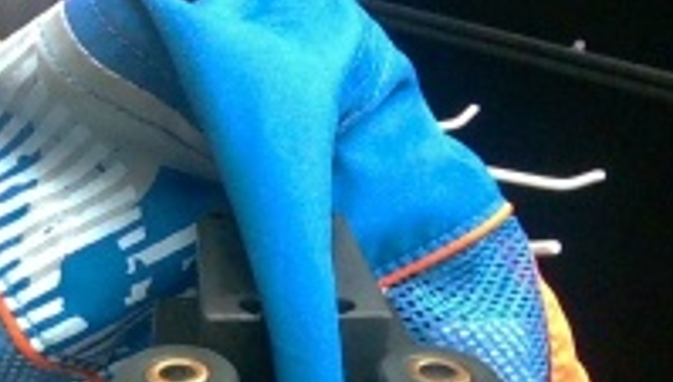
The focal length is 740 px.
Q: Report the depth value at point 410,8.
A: 136.8 cm
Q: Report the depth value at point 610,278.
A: 129.1 cm
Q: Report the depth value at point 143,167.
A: 11.5 cm
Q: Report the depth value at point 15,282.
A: 10.2 cm
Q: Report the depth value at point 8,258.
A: 10.4 cm
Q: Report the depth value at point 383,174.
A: 12.7 cm
